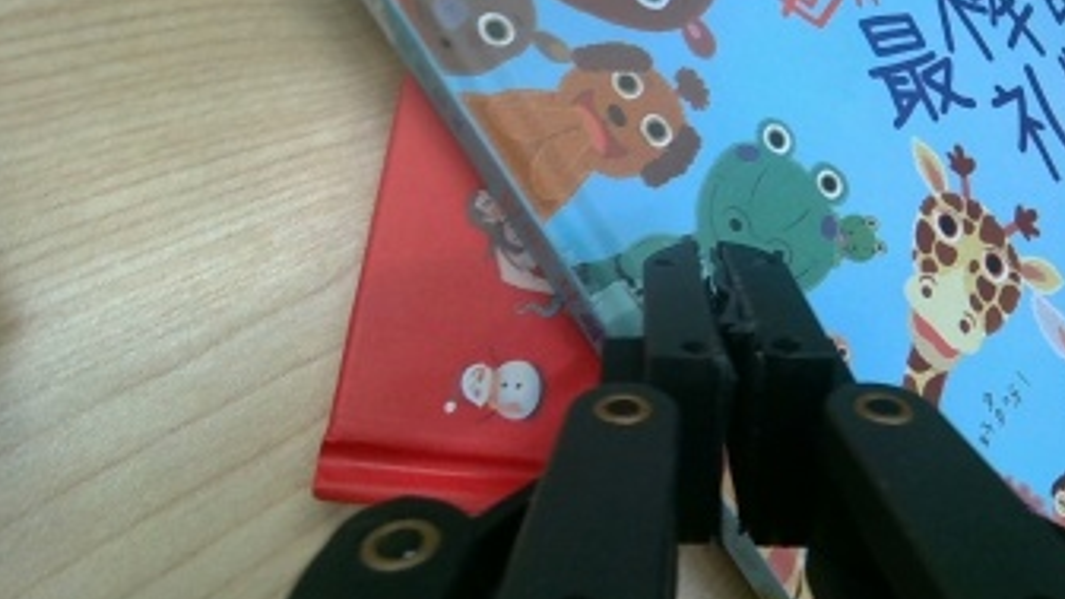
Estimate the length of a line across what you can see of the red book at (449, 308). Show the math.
Real size ≈ 3.8 cm
Edges: (359, 288), (587, 339)
Size in pixels = sqrt((587 - 359)^2 + (339 - 288)^2) = 234 px
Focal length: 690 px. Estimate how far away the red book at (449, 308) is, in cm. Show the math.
Distance from the camera = focal length * real size / size in pixels = 690 * 3.8 / 234 = 11.2 cm
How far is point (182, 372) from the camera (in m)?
0.10
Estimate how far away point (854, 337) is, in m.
0.13
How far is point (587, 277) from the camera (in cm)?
11.3
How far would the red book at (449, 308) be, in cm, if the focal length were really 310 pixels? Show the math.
Distance from the camera = focal length * real size / size in pixels = 310 * 3.8 / 234 = 5.0 cm
